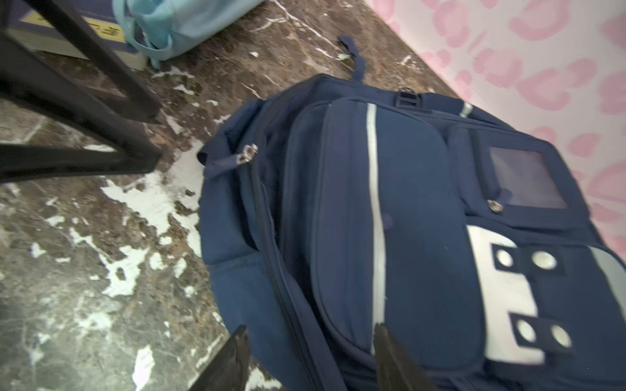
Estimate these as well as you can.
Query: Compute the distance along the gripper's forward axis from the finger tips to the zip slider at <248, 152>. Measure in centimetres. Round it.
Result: Around 9 centimetres to go.
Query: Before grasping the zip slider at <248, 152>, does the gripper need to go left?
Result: yes
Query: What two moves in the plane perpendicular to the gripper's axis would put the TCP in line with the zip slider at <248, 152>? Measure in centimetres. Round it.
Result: The gripper should go 4 centimetres left and 4 centimetres up.
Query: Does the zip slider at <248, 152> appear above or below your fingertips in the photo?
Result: In the photo, the zip slider at <248, 152> is above the fingertips.
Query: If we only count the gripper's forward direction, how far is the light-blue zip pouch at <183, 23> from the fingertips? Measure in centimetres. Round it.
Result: Approx. 22 centimetres.
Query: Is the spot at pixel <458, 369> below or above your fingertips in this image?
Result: The spot at pixel <458, 369> appears below the fingertips in the image.
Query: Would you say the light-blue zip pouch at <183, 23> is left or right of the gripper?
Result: Left!
